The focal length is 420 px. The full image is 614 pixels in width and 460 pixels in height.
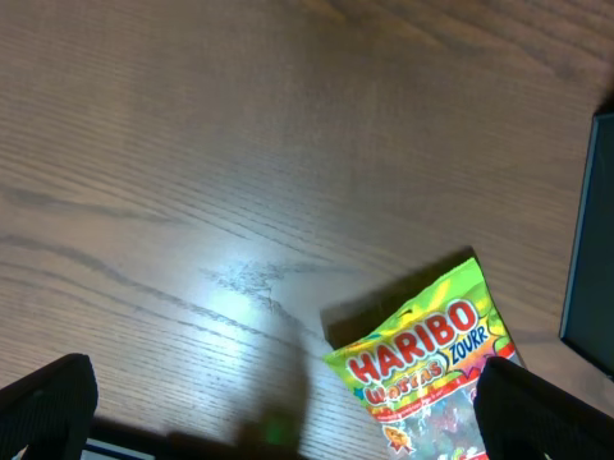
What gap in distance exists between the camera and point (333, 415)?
0.369m

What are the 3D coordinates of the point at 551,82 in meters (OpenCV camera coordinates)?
(0.180, -0.109, 0.316)

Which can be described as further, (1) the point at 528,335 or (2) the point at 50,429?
(1) the point at 528,335

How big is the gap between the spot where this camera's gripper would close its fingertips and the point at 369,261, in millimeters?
253

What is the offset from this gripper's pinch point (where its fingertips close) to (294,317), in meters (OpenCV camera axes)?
(-0.004, 0.040, 0.256)

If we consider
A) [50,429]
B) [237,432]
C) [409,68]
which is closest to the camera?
[50,429]

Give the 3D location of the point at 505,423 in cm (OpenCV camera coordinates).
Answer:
(4.0, 3.9, 8.6)

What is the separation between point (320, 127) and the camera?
32.1 cm

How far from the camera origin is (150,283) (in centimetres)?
34.5

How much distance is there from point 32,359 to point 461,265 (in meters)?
0.380

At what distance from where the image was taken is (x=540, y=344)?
355 mm

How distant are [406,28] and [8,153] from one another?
0.329 meters

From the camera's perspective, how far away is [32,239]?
13.30 inches

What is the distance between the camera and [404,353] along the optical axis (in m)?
0.329

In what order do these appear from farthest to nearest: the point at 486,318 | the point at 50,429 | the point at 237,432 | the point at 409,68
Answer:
the point at 237,432
the point at 486,318
the point at 409,68
the point at 50,429

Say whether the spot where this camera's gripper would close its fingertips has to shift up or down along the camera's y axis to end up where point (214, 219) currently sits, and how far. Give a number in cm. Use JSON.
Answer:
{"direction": "up", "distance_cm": 4.3}

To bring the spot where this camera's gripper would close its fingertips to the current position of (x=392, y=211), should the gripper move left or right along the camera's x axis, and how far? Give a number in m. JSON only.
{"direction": "right", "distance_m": 0.074}

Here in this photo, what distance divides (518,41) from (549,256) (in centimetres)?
16.6

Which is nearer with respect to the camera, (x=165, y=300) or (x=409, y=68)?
(x=409, y=68)

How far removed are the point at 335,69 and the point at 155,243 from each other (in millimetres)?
199

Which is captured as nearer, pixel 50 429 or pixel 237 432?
pixel 50 429

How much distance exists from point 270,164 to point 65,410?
262mm

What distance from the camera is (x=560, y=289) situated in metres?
0.346

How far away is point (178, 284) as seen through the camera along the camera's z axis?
0.346 metres

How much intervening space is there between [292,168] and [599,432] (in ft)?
0.920

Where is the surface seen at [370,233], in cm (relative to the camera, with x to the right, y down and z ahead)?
(5.0, 0.3, 33.7)

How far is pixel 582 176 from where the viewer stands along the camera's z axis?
32.9 cm
